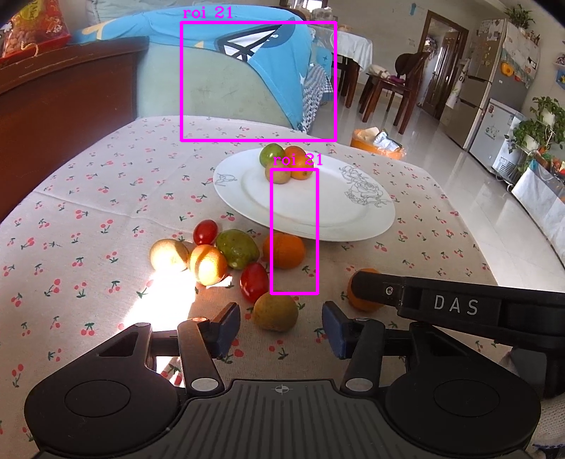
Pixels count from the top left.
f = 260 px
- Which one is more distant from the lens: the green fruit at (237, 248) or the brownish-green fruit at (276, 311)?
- the green fruit
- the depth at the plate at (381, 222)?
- roughly 10.0 in
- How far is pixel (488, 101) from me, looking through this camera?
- roughly 72.0 in
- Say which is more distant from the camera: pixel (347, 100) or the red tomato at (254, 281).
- pixel (347, 100)
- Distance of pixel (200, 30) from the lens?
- roughly 12.8 in
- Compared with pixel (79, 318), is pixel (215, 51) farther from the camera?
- yep
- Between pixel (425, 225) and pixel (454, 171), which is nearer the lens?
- pixel (425, 225)
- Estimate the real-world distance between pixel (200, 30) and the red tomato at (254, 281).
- roughly 17.2 in
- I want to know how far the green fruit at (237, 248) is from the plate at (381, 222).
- roughly 5.9 in
